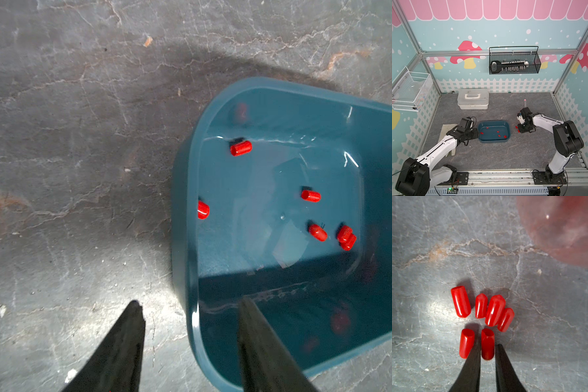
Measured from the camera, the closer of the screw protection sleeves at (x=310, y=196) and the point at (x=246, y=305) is the point at (x=246, y=305).
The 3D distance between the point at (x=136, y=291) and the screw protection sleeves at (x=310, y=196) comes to 17 cm.
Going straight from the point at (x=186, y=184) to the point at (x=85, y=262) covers 9 cm.
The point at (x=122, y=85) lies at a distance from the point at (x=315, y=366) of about 21 cm.
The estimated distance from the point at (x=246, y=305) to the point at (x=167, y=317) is 10 cm.
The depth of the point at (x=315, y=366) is 14 cm.
